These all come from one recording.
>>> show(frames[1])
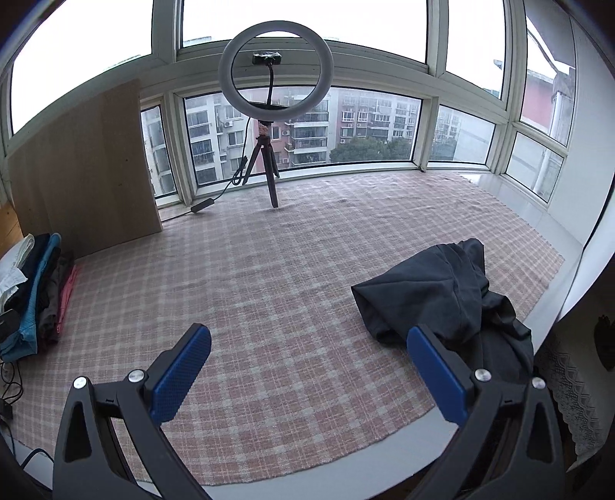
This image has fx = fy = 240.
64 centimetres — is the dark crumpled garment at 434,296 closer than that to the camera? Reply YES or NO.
YES
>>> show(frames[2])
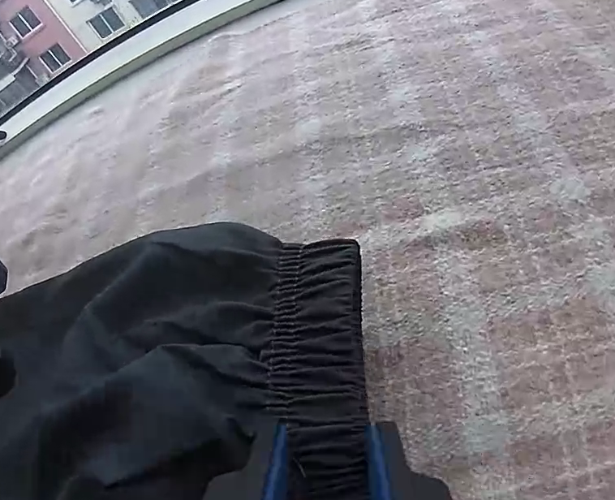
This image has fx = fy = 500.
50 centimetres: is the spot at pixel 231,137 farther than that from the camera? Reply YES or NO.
NO
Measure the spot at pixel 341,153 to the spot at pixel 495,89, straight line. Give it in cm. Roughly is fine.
7 centimetres
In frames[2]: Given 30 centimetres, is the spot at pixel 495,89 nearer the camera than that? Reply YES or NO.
YES
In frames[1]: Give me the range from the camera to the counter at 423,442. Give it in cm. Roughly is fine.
22 centimetres
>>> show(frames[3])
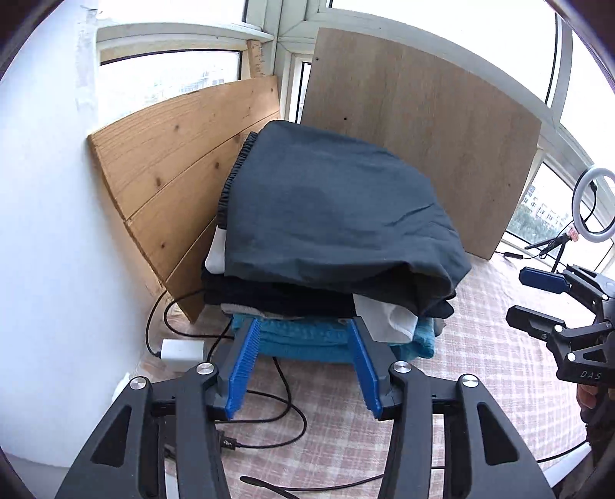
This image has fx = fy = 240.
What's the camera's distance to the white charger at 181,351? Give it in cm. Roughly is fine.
23 centimetres
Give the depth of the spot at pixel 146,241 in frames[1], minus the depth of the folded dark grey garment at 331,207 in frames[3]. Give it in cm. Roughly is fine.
31 centimetres
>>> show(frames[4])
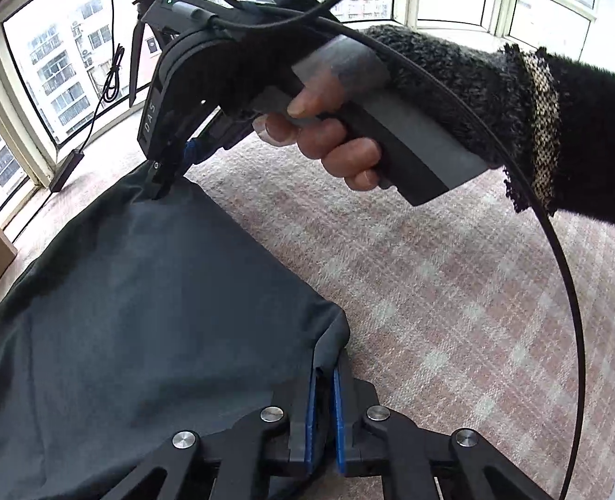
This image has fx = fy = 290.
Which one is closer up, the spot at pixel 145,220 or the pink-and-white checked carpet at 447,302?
the pink-and-white checked carpet at 447,302
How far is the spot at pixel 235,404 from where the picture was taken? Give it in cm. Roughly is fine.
12 centimetres
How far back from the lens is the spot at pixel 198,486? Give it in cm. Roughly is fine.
5 centimetres
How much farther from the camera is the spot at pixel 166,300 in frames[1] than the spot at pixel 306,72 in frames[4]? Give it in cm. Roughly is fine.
28 centimetres
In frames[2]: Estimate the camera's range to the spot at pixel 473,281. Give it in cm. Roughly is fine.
15 centimetres
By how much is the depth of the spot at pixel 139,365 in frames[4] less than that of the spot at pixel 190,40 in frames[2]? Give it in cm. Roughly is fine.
25 centimetres
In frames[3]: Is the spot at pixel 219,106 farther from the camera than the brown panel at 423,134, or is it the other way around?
the brown panel at 423,134
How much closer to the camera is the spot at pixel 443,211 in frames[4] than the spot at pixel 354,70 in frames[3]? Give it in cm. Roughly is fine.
16 centimetres
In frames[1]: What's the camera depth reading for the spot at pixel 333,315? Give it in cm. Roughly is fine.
37 centimetres
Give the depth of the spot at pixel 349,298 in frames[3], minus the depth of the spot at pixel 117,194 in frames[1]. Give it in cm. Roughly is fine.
-23 centimetres
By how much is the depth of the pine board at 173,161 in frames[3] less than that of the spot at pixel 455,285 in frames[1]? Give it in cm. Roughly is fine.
9 centimetres
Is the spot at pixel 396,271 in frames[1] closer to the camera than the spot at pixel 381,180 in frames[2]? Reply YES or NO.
NO
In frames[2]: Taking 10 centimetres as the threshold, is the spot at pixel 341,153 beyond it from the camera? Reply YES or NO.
YES
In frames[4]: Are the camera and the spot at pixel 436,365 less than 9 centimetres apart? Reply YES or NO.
NO
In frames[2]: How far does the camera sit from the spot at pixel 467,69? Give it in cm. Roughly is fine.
22 centimetres
